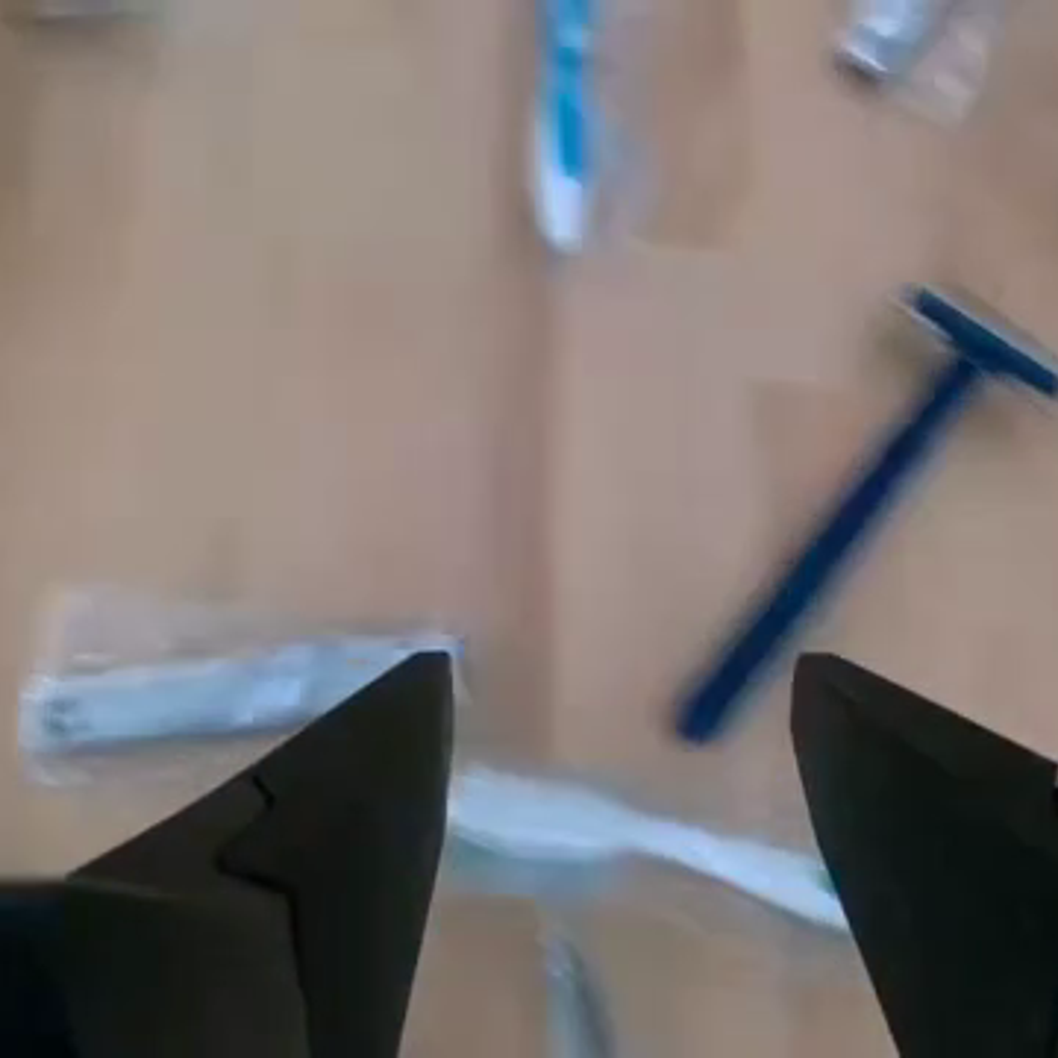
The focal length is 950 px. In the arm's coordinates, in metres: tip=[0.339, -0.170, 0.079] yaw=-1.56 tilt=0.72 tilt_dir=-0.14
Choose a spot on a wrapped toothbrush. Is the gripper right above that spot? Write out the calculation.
Wrapped toothbrush: pixel (624, 847)
Going straight down, the gripper lands at: (550, 774)
Gap right in the picture ≈ 0.014 m
Gap up in the picture ≈ -0.013 m
Picture right, in the arm's axes = (cos(yaw), sin(yaw)) = (cos(-1.56), sin(-1.56)) = (0.011, -1.000)
Picture up, in the arm's axes = (-sin(yaw), cos(yaw)) = (1.000, 0.011)
Move = gap right × picture right + gap up × picture up = 0.014 × (0.011, -1.000) + (-0.013) × (1.000, 0.011) = (-0.013, -0.014) m
New position = tip + move = (0.339, -0.170) + (-0.013, -0.014) = (0.326, -0.184) m
Length of the move = √((-0.013)² + (-0.014)²) = 0.019 m
Lined up (within 0.02 m)? 0.019 < 0.02, so yes
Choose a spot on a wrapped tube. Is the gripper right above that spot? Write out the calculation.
Wrapped tube: pixel (198, 692)
Going straight down, the gripper lands at: (550, 774)
Gap right in the picture ≈ -0.064 m
Gap up in the picture ≈ 0.014 m
Picture right, in the arm's axes = (cos(yaw), sin(yaw)) = (cos(-1.56), sin(-1.56)) = (0.011, -1.000)
Picture up, in the arm's axes = (-sin(yaw), cos(yaw)) = (1.000, 0.011)
Move = gap right × picture right + gap up × picture up = -0.064 × (0.011, -1.000) + 0.014 × (1.000, 0.011) = (0.013, 0.064) m
New position = tip + move = (0.339, -0.170) + (0.013, 0.064) = (0.352, -0.106) m
Length of the move = √(0.013² + 0.064²) = 0.065 m
Lined up (within 0.02 m)? 0.065 ≥ 0.02, so no
